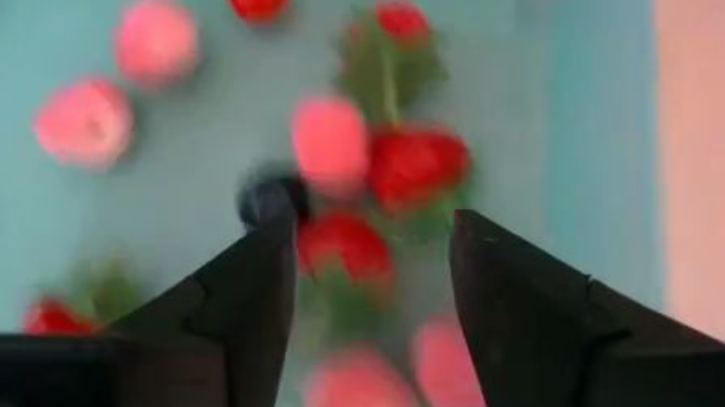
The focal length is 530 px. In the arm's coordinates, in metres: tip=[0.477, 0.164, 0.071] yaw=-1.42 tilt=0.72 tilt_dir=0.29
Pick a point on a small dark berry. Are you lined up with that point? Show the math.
Small dark berry: pixel (273, 198)
Where the gripper would land if it went straight down: (384, 263)
Offset right in the picture ≈ -0.034 m
Offset up in the picture ≈ 0.021 m
Picture right, in the arm's axes = (cos(yaw), sin(yaw)) = (cos(-1.42), sin(-1.42)) = (0.150, -0.989)
Picture up, in the arm's axes = (-sin(yaw), cos(yaw)) = (0.989, 0.150)
Move = offset right * picture right + offset up * picture up = -0.034 * (0.150, -0.989) + 0.021 * (0.989, 0.150) = (0.016, 0.037) m
Target = tip + move = (0.477, 0.164) + (0.016, 0.037) = (0.493, 0.201) m
Distance to move = sqrt(0.016^2 + 0.037^2) = 0.040 m
Lined up (within 0.02 m)? 0.040 >= 0.02, so no
